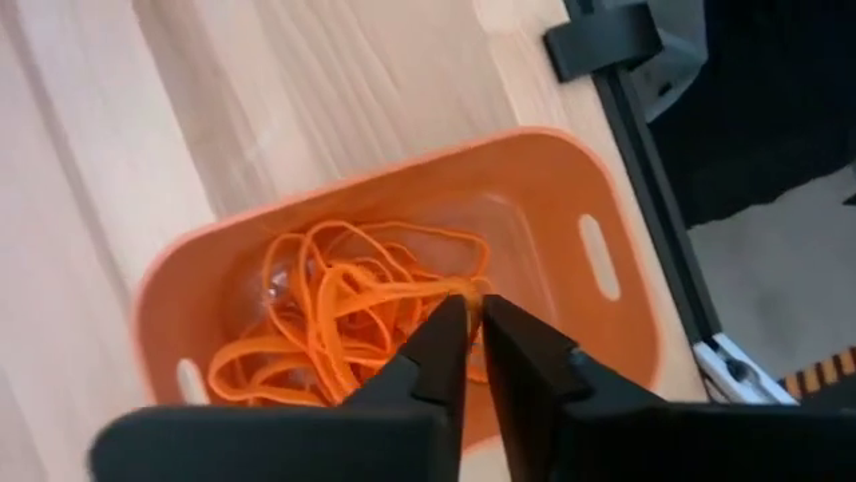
TCP line-up move for the orange basket at 562,201 (m; positive means right and down)	0.04, -0.01
